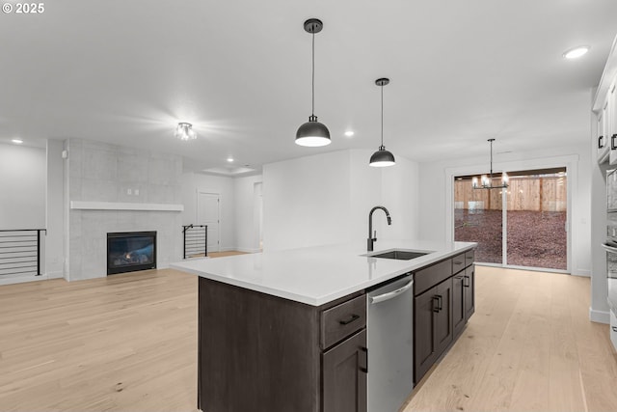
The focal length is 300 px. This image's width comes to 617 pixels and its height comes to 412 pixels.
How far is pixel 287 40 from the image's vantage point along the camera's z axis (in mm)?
2365

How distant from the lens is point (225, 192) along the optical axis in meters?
10.4

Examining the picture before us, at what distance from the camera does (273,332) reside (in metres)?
1.40

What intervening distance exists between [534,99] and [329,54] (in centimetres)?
269

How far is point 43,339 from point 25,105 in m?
2.85

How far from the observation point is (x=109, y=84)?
10.4ft

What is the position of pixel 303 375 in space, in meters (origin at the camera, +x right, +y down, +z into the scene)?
(-0.02, 0.71, 1.28)

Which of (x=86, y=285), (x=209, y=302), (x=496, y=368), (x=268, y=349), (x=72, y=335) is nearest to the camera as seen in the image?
(x=268, y=349)

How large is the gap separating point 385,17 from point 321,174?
4700 millimetres

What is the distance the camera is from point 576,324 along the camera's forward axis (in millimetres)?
3303

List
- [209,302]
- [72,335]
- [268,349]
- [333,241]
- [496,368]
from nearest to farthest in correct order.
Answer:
[268,349] < [209,302] < [496,368] < [72,335] < [333,241]

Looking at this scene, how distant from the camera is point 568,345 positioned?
9.16 feet

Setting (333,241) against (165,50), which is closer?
(165,50)

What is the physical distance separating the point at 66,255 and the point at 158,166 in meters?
2.37

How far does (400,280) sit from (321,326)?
2.34 feet

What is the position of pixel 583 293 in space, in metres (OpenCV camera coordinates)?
(4.08, 1.30, 4.52)

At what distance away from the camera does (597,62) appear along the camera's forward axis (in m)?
2.71

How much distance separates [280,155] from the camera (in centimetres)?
700

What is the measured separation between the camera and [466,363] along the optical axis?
247 cm

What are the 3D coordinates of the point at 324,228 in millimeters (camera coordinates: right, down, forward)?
(349, 486, 6680)

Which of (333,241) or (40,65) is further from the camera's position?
(333,241)

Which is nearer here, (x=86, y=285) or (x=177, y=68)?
(x=177, y=68)

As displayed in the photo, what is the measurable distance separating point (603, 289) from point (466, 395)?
8.28ft
